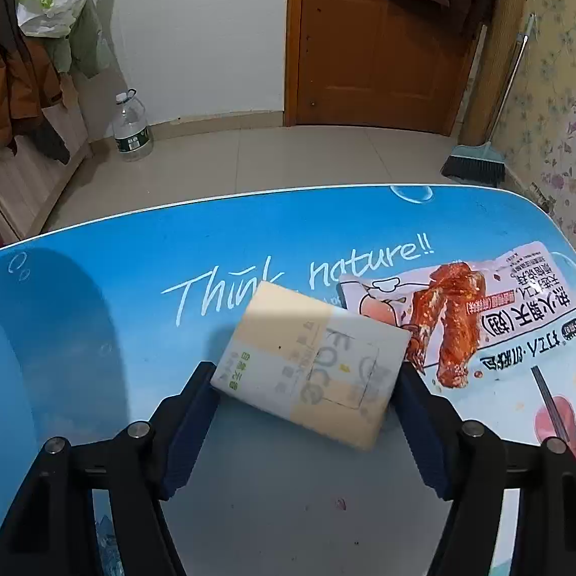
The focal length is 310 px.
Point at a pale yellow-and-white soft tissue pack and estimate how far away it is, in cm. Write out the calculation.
Location: (312, 364)
Opposite edges: (232, 335), (391, 393)
Span in the image = √((391 − 232)² + (393 − 335)²) = 169 px
Physical span ≈ 6.1 cm
Distance = focal length × physical span ÷ span in the image = 310 × 6.1 ÷ 169 = 11.2 cm
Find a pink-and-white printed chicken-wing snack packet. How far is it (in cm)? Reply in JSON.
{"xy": [483, 308], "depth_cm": 14.4}
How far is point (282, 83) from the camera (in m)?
1.19
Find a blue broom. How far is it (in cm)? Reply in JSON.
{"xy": [478, 161], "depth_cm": 110.5}
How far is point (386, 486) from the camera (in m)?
0.10
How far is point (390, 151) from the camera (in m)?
1.29
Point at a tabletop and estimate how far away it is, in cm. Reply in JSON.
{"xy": [256, 500], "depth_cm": 9.7}
